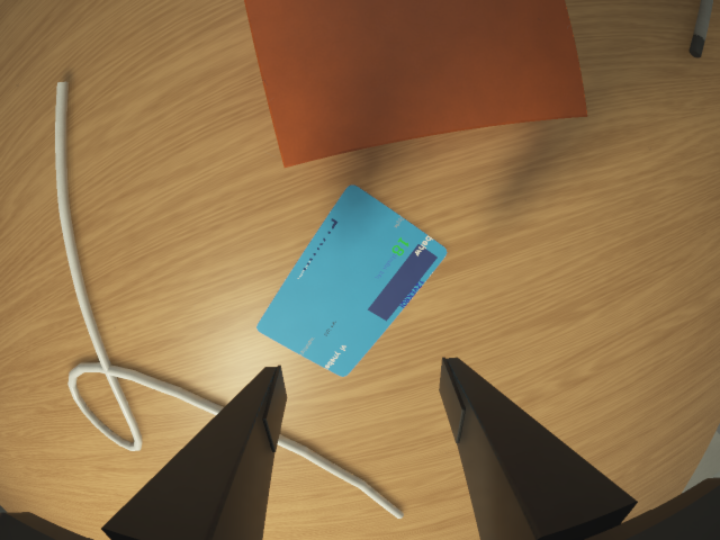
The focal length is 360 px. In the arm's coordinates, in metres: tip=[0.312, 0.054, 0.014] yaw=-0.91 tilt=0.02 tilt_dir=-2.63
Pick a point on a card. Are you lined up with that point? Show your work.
Card: at (350, 282)
Where the gripper would land: (359, 310)
Offset right in the image ≈ -0.003 m
Offset up in the image ≈ 0.014 m
Image right, in the arm's axes = (cos(yaw), sin(yaw)) = (cos(-0.91), sin(-0.91)) = (0.614, -0.790)
Image up, in the arm's axes = (-sin(yaw), cos(yaw)) = (0.790, 0.614)
Move = offset right · image right + offset up · image up = -0.003 · (0.614, -0.790) + 0.014 · (0.790, 0.614) = (0.009, 0.011) m
Target = tip + move = (0.312, 0.054) + (0.009, 0.011) = (0.321, 0.065) m
Length of the move = √(0.009² + 0.011²) = 0.014 m
Lined up (within 0.02 m)? 0.014 < 0.02, so yes
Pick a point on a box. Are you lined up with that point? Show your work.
Box: at (410, 69)
Where the gripper would land: (359, 310)
Offset right in the image ≈ 0.021 m
Offset up in the image ≈ 0.102 m
Image right, in the arm's axes = (cos(yaw), sin(yaw)) = (cos(-0.91), sin(-0.91)) = (0.614, -0.790)
Image up, in the arm's axes = (-sin(yaw), cos(yaw)) = (0.790, 0.614)
Move = offset right · image right + offset up · image up = 0.021 · (0.614, -0.790) + 0.102 · (0.790, 0.614) = (0.093, 0.046) m
Target = tip + move = (0.312, 0.054) + (0.093, 0.046) = (0.405, 0.100) m
Length of the move = √(0.093² + 0.046²) = 0.104 m
Lined up (within 0.02 m)? 0.104 ≥ 0.02, so no
